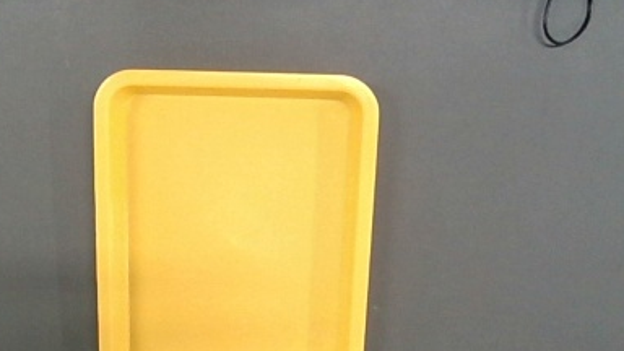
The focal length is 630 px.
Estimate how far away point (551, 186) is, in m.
0.611
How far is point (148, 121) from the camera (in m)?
0.617
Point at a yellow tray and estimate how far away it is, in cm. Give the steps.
Location: (233, 176)
Edges: (97, 234), (369, 243)
Span in pixels = √((369 − 97)² + (243 − 234)²) = 272 px
Actual span ≈ 26.5 cm
Depth = focal length × actual span / span in pixels = 630 × 26.5 / 272 = 61.4 cm
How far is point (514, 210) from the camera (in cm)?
61.7
